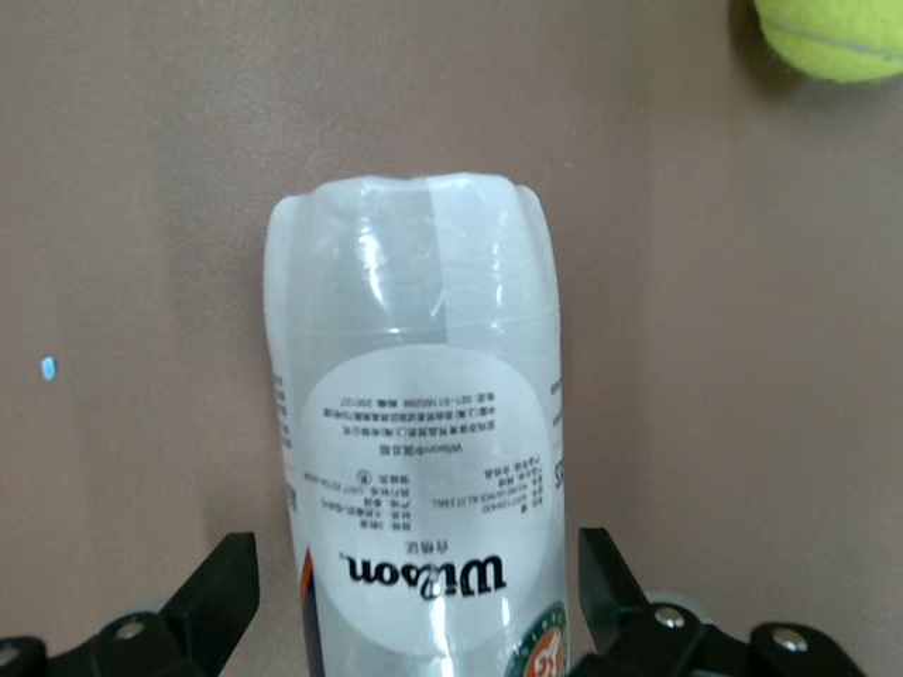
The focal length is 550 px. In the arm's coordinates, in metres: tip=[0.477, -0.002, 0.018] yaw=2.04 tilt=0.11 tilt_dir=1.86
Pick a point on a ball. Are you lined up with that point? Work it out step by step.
Ball: pixel (841, 41)
Spot straight below the gripper: (418, 539)
Error right in the picture ≈ 0.116 m
Error up in the picture ≈ 0.141 m
Picture right, in the arm's axes = (cos(yaw), sin(yaw)) = (cos(2.04), sin(2.04)) = (-0.452, 0.892)
Picture up, in the arm's axes = (-sin(yaw), cos(yaw)) = (-0.892, -0.452)
Move = error right × picture right + error up × picture up = 0.116 × (-0.452, 0.892) + 0.141 × (-0.892, -0.452) = (-0.178, 0.040) m
Goal = tip + move = (0.477, -0.002) + (-0.178, 0.040) = (0.299, 0.038) m
Length of the move = √((-0.178)² + 0.040²) = 0.182 m
Lined up (within 0.02 m)? 0.182 ≥ 0.02, so no
